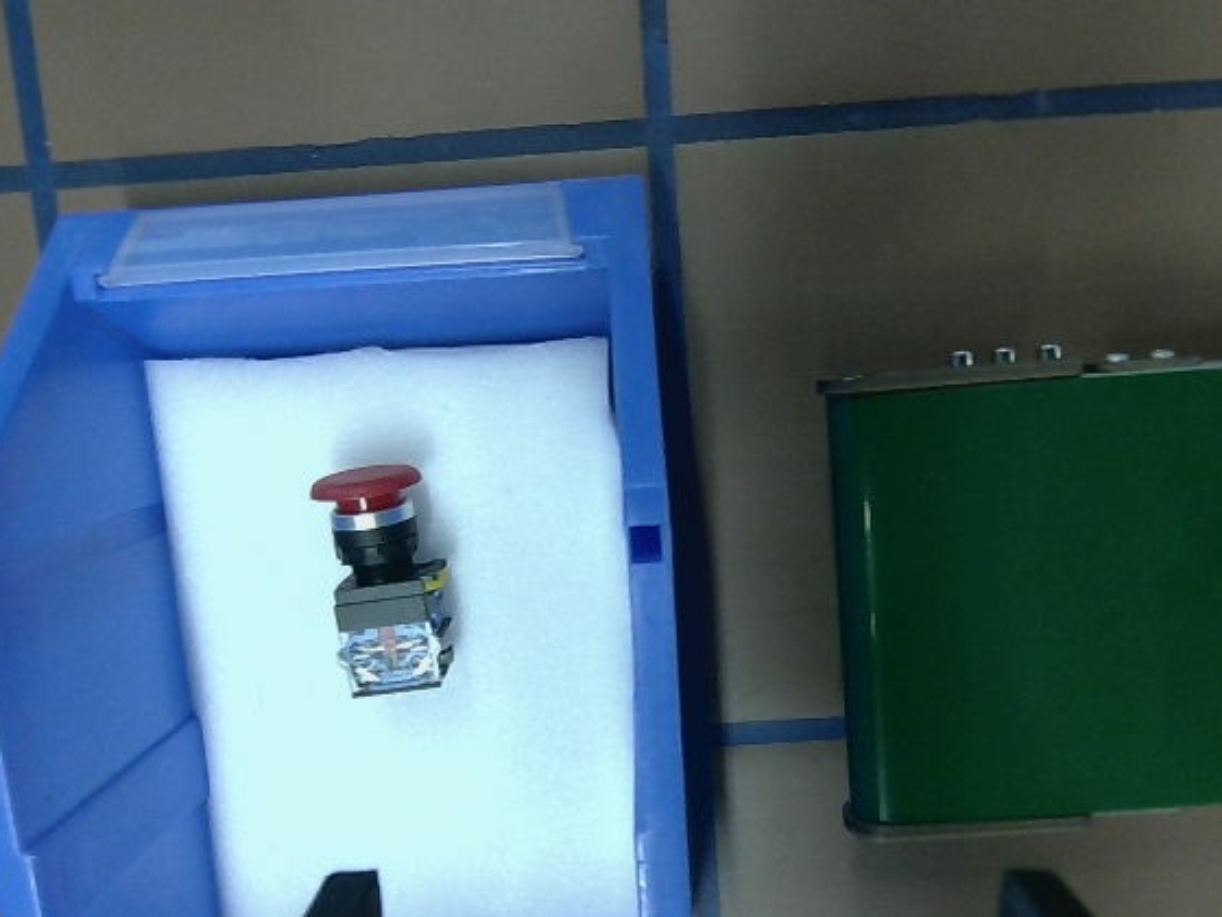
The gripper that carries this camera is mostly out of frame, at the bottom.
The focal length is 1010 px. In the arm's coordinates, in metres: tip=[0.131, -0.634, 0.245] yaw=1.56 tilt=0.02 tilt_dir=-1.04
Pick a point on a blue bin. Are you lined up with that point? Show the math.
Blue bin: at (660, 653)
Where the gripper would land: (677, 691)
Offset right in the image ~ -0.004 m
Offset up in the image ~ 0.011 m
Image right, in the arm's axes = (cos(yaw), sin(yaw)) = (cos(1.56), sin(1.56)) = (0.011, 1.000)
Image up, in the arm's axes = (-sin(yaw), cos(yaw)) = (-1.000, 0.011)
Move = offset right * image right + offset up * image up = -0.004 * (0.011, 1.000) + 0.011 * (-1.000, 0.011) = (-0.011, -0.004) m
Goal = tip + move = (0.131, -0.634) + (-0.011, -0.004) = (0.120, -0.638) m
Distance to move = sqrt((-0.011)**2 + (-0.004)**2) = 0.012 m
Lined up (within 0.02 m)? 0.012 < 0.02, so yes
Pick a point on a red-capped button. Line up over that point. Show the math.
Red-capped button: at (389, 579)
Where the gripper would land: (677, 691)
Offset right in the image ~ -0.097 m
Offset up in the image ~ 0.018 m
Image right, in the arm's axes = (cos(yaw), sin(yaw)) = (cos(1.56), sin(1.56)) = (0.011, 1.000)
Image up, in the arm's axes = (-sin(yaw), cos(yaw)) = (-1.000, 0.011)
Move = offset right * image right + offset up * image up = -0.097 * (0.011, 1.000) + 0.018 * (-1.000, 0.011) = (-0.019, -0.097) m
Goal = tip + move = (0.131, -0.634) + (-0.019, -0.097) = (0.112, -0.731) m
Distance to move = sqrt((-0.019)**2 + (-0.097)**2) = 0.099 m
Lined up to begin with (within 0.02 m)? 0.099 >= 0.02, so no
